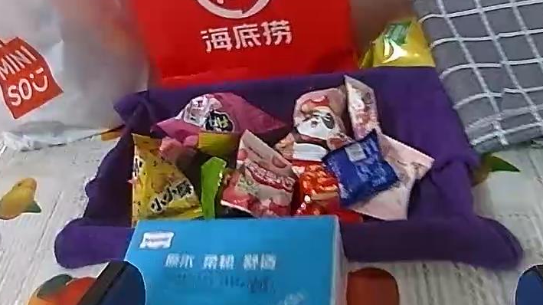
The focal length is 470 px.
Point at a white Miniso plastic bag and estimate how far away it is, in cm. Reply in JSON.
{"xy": [30, 30], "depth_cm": 41.1}
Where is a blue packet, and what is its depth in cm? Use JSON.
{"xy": [361, 172], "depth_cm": 37.1}
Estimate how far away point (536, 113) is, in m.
0.42
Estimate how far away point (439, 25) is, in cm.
48.8
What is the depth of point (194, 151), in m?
0.43
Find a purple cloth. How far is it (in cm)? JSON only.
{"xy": [443, 227], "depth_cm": 33.2}
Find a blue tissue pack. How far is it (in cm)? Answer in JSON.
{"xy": [234, 290], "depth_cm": 28.1}
